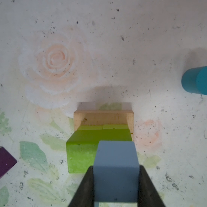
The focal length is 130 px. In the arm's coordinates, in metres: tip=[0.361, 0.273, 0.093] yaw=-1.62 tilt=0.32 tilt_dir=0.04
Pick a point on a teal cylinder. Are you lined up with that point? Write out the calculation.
Teal cylinder: pixel (203, 80)
Going straight down, the gripper lands at: (114, 173)
Offset right in the picture ≈ 0.093 m
Offset up in the picture ≈ 0.064 m
Picture right, in the arm's axes = (cos(yaw), sin(yaw)) = (cos(-1.62), sin(-1.62)) = (-0.049, -0.999)
Picture up, in the arm's axes = (-sin(yaw), cos(yaw)) = (0.999, -0.049)
Move = offset right · picture right + offset up · picture up = 0.093 · (-0.049, -0.999) + 0.064 · (0.999, -0.049) = (0.059, -0.096) m
Target = tip + move = (0.361, 0.273) + (0.059, -0.096) = (0.420, 0.177) m
Distance to move = √(0.059² + (-0.096)²) = 0.113 m
Lined up (within 0.02 m)? 0.113 ≥ 0.02, so no
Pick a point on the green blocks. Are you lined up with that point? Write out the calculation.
Green blocks: pixel (81, 153)
Going straight down, the gripper lands at: (114, 173)
Offset right in the picture ≈ -0.030 m
Offset up in the picture ≈ 0.003 m
Picture right, in the arm's axes = (cos(yaw), sin(yaw)) = (cos(-1.62), sin(-1.62)) = (-0.049, -0.999)
Picture up, in the arm's axes = (-sin(yaw), cos(yaw)) = (0.999, -0.049)
Move = offset right · picture right + offset up · picture up = -0.030 · (-0.049, -0.999) + 0.003 · (0.999, -0.049) = (0.004, 0.030) m
Target = tip + move = (0.361, 0.273) + (0.004, 0.030) = (0.365, 0.303) m
Distance to move = √(0.004² + 0.030²) = 0.030 m
Lined up (within 0.02 m)? 0.030 ≥ 0.02, so no
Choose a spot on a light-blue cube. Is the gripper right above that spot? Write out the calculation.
Light-blue cube: pixel (116, 157)
Going straight down, the gripper lands at: (114, 173)
Offset right in the picture ≈ 0.000 m
Offset up in the picture ≈ 0.013 m
Picture right, in the arm's axes = (cos(yaw), sin(yaw)) = (cos(-1.62), sin(-1.62)) = (-0.049, -0.999)
Picture up, in the arm's axes = (-sin(yaw), cos(yaw)) = (0.999, -0.049)
Move = offset right · picture right + offset up · picture up = 0.000 · (-0.049, -0.999) + 0.013 · (0.999, -0.049) = (0.013, -0.001) m
Target = tip + move = (0.361, 0.273) + (0.013, -0.001) = (0.374, 0.272) m
Distance to move = √(0.013² + (-0.001)²) = 0.013 m
Lined up (within 0.02 m)? 0.013 < 0.02, so yes
